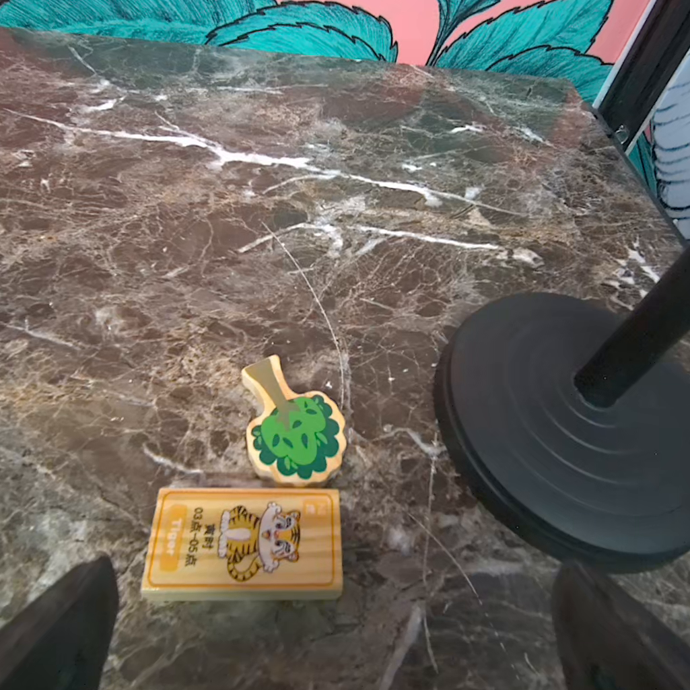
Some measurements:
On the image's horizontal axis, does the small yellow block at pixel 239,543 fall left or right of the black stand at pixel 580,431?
left
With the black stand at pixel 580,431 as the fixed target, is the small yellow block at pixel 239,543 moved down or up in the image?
up
